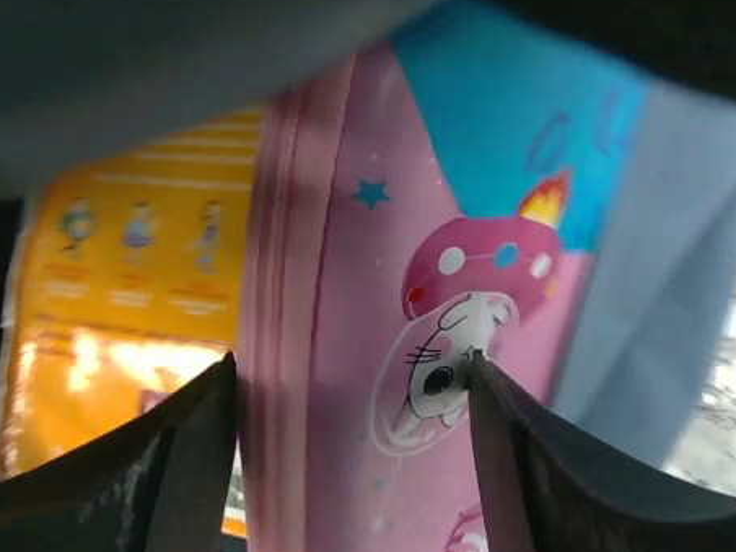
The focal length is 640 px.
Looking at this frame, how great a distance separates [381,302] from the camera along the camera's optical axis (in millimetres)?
123

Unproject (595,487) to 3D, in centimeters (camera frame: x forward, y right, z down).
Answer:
(7.5, 2.7, 2.5)

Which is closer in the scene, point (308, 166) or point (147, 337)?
point (308, 166)

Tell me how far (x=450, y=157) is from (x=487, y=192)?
0.016 meters

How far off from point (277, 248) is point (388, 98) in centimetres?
3.2

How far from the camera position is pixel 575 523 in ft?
0.226

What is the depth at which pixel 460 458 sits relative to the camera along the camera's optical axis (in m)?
0.161

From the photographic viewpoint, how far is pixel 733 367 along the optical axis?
0.229 meters

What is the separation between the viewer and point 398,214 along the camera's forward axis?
0.393 feet

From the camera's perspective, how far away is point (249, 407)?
0.125 meters

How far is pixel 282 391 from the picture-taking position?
120 mm

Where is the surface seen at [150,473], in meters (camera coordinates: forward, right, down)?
(0.090, -0.031, 0.028)

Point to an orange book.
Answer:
(124, 289)

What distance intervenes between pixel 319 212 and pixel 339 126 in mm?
15

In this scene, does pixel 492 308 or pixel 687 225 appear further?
pixel 687 225

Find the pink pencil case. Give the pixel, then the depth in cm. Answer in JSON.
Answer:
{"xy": [344, 468], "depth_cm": 12.9}

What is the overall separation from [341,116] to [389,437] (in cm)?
6.8

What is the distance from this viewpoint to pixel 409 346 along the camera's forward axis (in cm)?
13.2

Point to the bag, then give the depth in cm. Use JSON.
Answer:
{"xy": [670, 272], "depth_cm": 22.3}

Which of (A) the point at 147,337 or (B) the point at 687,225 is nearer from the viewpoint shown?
(A) the point at 147,337
